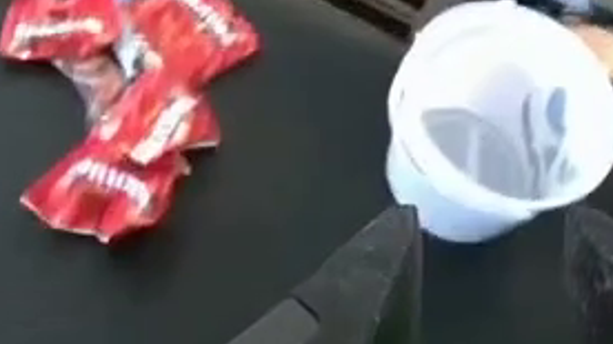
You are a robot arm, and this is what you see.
### What's the depth of point (132, 243) in this frame? Give it in millimetres. A rough figure will do.
Depth: 454 millimeters.

### Give me the depth of point (45, 238). Give it in millimetres. A rough figure will do.
The camera is 444 millimeters from point (45, 238).

### Point (525, 129) to point (225, 5), how far? Give it in millimetres. A rough figure will do.
approx 250 millimeters

### Quick one: depth of point (469, 269)? Give it in millimetres. A rough figure will do.
Its depth is about 500 millimeters.

